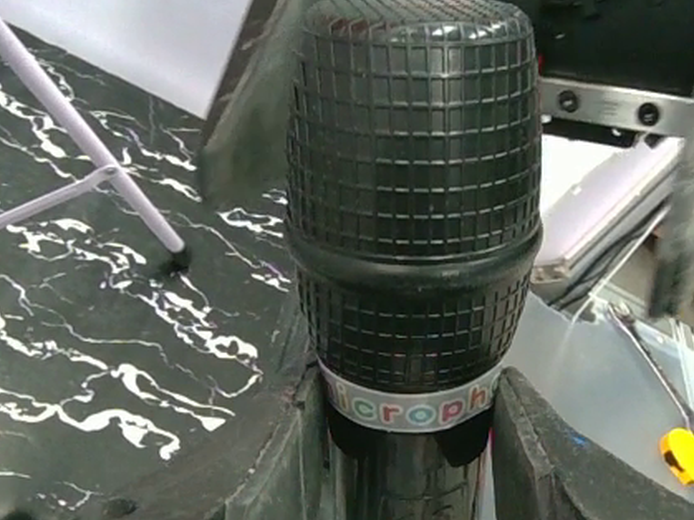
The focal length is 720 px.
<question>Depth of pixel (x=650, y=52) from the viewer? Answer in a sentence.</question>
<answer>It's about 6.7 inches away.</answer>
<question>Is pixel (x=414, y=239) in front of pixel (x=616, y=33), as seen from the camera?</question>
<answer>Yes.</answer>
<question>Find the small black microphone and give the pixel.</question>
<answer>(x=414, y=197)</answer>
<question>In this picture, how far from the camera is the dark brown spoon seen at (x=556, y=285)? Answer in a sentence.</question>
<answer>There isn't a dark brown spoon in this view.</answer>
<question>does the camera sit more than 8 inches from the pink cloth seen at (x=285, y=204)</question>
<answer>I can't find the pink cloth in this picture.</answer>
